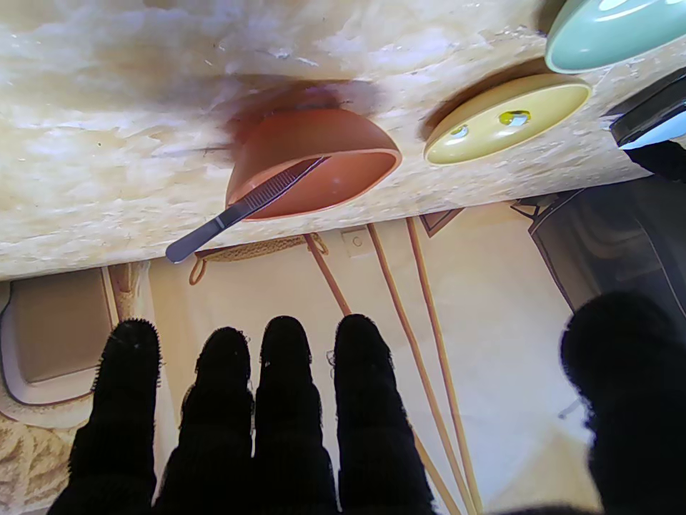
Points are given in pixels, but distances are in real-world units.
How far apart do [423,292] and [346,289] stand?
12.3 cm

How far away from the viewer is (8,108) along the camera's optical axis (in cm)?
13.9

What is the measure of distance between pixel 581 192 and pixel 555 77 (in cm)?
72.2

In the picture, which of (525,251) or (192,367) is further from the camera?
(525,251)

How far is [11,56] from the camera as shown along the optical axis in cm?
11.8

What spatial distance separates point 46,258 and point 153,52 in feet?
0.893

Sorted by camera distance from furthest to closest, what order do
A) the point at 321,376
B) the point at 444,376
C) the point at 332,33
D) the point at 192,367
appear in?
the point at 444,376 > the point at 321,376 > the point at 192,367 > the point at 332,33

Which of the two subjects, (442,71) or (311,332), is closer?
(442,71)

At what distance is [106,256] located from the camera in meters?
0.361

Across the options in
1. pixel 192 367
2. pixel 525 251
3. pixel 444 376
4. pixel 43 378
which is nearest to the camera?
pixel 43 378

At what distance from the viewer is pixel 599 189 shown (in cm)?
86.3

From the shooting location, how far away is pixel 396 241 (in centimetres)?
61.3

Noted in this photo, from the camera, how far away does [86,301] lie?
1.273 ft

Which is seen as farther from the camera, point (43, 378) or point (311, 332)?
point (311, 332)

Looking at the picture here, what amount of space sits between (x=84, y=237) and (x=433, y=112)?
27.8cm

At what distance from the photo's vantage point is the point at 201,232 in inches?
7.87

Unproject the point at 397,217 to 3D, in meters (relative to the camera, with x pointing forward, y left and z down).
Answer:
(0.601, -0.080, -0.060)

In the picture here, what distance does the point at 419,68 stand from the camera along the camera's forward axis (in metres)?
0.201

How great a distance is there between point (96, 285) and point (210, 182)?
239 millimetres

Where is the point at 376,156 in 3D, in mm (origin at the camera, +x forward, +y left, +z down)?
(222, -18, -57)

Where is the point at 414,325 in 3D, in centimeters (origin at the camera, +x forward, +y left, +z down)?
(57.1, -10.0, 9.7)

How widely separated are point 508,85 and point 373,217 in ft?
1.023

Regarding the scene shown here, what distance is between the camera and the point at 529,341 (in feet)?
2.103
